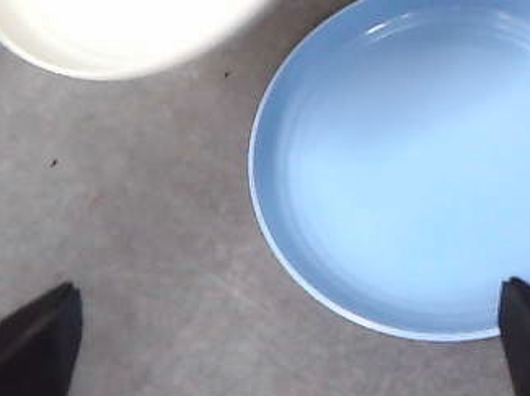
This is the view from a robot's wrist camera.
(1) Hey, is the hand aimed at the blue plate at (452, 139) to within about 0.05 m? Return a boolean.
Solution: false
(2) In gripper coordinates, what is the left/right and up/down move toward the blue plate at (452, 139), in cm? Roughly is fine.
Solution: right by 9 cm; down by 7 cm
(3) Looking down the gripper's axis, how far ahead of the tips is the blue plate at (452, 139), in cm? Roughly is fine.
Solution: 26 cm
